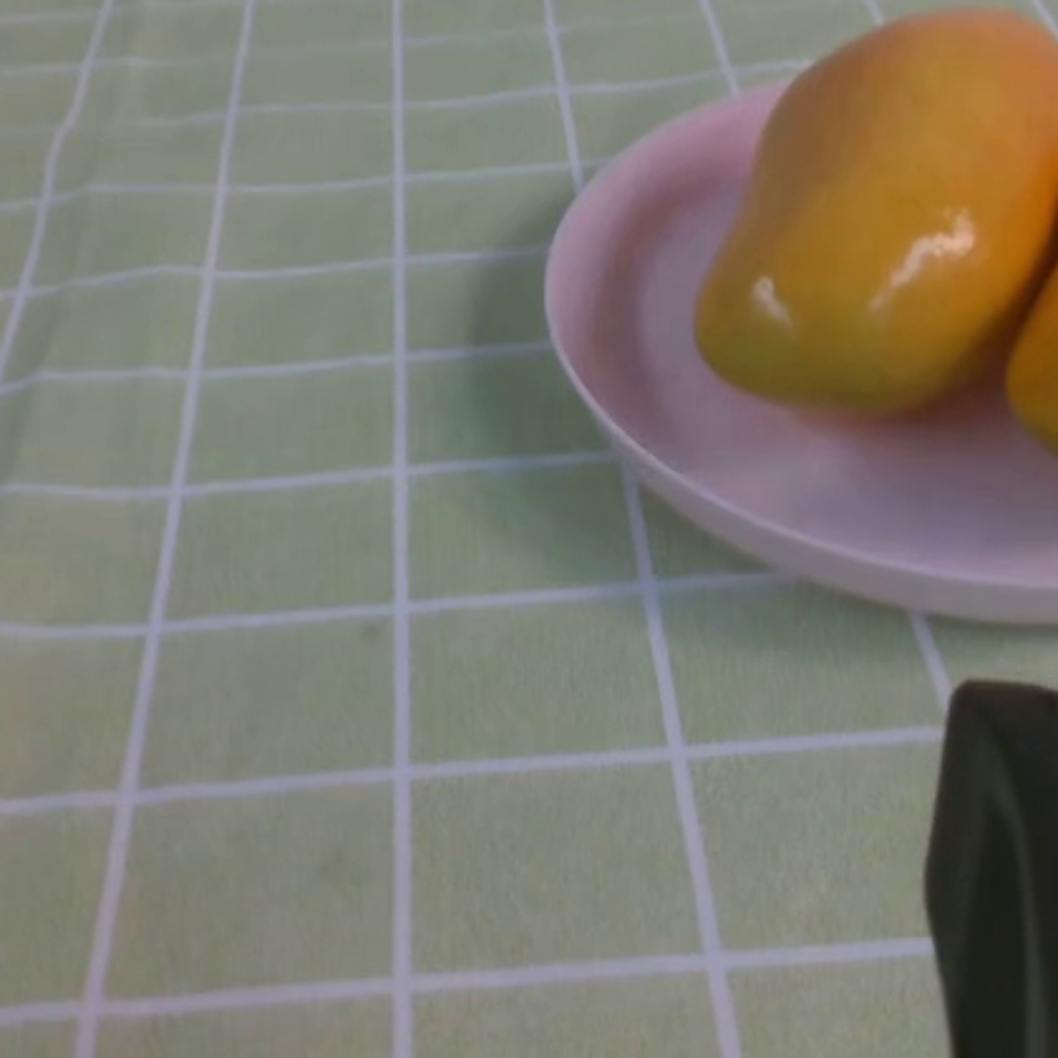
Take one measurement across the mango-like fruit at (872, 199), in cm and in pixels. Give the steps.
Physical span: about 6.4 cm
Opposite edges: (753, 152), (1046, 267)
Apparent span = sqrt((1046 - 753)^2 + (267 - 152)^2) = 315 px
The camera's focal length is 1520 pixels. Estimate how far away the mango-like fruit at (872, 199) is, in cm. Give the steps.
Depth = focal length * physical span / apparent span = 1520 * 6.4 / 315 = 30.9 cm
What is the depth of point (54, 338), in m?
0.365
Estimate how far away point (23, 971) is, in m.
0.238
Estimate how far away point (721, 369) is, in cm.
30.0
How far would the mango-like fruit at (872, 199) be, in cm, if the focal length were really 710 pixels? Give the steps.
Depth = focal length * physical span / apparent span = 710 * 6.4 / 315 = 14.4 cm
